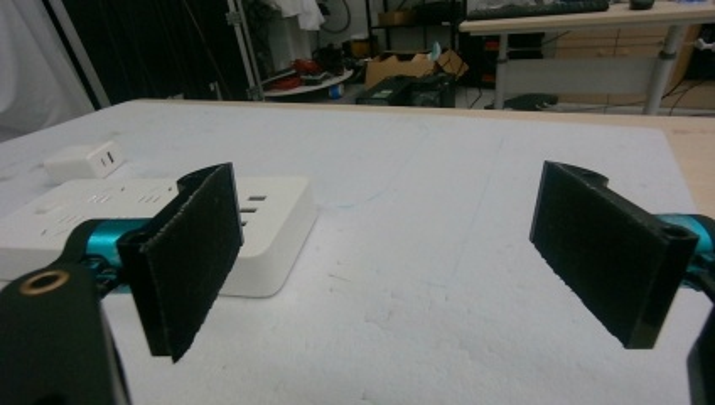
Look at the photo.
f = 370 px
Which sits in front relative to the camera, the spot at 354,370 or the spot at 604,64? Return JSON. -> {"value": "spot at 354,370"}
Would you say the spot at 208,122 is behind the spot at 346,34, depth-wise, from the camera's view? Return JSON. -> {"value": false}
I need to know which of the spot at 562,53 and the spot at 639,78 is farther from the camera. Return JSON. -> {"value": "spot at 562,53"}
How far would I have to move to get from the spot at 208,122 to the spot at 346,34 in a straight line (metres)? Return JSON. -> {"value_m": 3.07}
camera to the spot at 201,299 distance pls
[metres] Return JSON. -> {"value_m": 0.08}
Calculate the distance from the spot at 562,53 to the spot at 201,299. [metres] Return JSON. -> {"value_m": 2.23}
